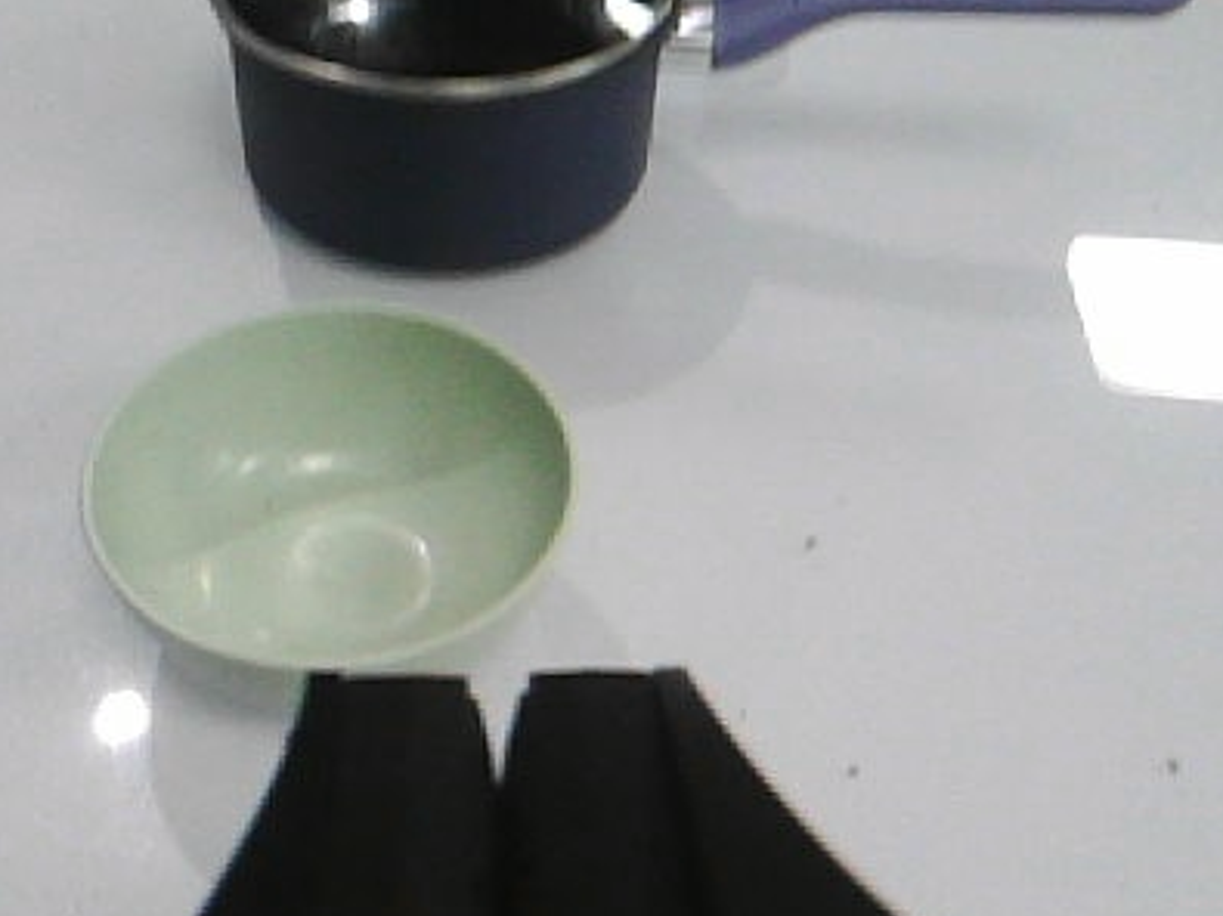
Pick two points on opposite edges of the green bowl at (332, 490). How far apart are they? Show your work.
Actual size ≈ 13.4 cm
Edge pixels: (85, 488), (571, 488)
Size in pixels = 571 - 85 = 486 px
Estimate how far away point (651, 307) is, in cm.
55.6
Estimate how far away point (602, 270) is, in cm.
56.9
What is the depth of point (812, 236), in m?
0.587
